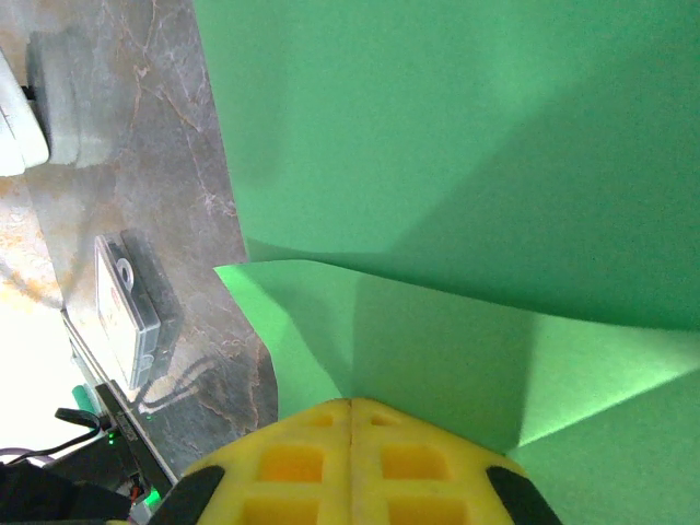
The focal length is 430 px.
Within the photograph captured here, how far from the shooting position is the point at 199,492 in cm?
5.7

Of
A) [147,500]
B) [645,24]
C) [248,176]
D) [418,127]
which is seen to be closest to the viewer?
[645,24]

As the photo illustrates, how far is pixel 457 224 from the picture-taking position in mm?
61

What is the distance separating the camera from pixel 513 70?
49 millimetres

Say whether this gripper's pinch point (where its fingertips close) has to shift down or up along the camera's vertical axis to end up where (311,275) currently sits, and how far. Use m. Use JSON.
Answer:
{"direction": "up", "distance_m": 0.032}

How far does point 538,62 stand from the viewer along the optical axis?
47 mm

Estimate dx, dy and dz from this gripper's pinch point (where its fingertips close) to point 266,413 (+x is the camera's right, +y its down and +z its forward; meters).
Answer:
(-0.028, 0.014, 0.041)

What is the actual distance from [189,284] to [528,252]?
0.427 ft

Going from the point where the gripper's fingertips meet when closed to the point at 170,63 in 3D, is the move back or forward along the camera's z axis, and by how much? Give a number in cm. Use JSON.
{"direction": "forward", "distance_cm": 2.4}

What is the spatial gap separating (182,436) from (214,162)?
0.18 meters

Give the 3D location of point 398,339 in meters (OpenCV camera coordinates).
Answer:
(0.008, 0.014, 0.077)

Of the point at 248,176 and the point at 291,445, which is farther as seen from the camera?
the point at 248,176

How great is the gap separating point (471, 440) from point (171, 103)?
0.385ft

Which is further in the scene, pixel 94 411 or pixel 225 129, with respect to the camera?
pixel 94 411

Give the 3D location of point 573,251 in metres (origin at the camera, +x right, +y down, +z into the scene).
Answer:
(0.026, -0.001, 0.050)

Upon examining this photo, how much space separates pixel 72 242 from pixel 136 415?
14.7 centimetres

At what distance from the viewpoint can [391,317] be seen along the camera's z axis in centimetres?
7.6

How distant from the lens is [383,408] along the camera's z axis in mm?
84

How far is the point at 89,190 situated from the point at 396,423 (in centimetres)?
23.6

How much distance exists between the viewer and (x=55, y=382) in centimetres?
61.1

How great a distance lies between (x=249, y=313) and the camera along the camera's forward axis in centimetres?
11.0

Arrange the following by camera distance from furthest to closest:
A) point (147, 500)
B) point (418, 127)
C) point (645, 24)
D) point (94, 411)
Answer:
point (94, 411) → point (147, 500) → point (418, 127) → point (645, 24)

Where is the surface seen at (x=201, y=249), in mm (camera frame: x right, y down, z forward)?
(-49, -3, 136)

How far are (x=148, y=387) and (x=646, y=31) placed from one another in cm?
29.5

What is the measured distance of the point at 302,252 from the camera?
0.302ft

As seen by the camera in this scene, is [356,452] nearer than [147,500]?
Yes

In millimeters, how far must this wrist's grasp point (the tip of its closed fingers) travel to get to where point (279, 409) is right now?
37
